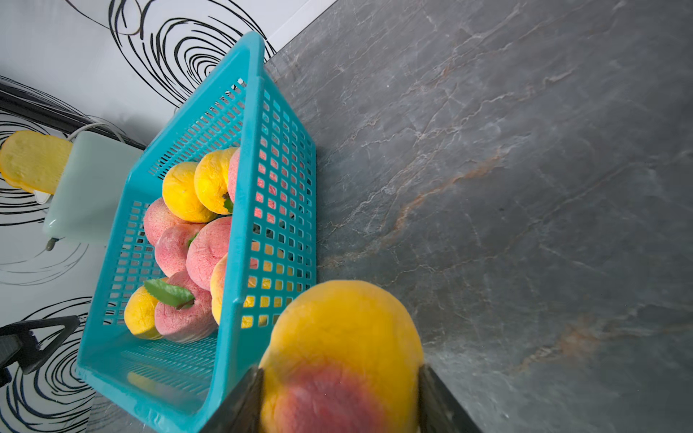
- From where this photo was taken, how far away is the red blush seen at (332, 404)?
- 7.3 cm
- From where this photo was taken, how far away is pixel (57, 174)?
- 49.9 cm
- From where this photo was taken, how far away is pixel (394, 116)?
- 22.0 cm
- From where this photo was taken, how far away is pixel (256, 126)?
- 15.6 cm
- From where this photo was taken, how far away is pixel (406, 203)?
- 19.3 cm
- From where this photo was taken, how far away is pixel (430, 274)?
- 16.8 cm
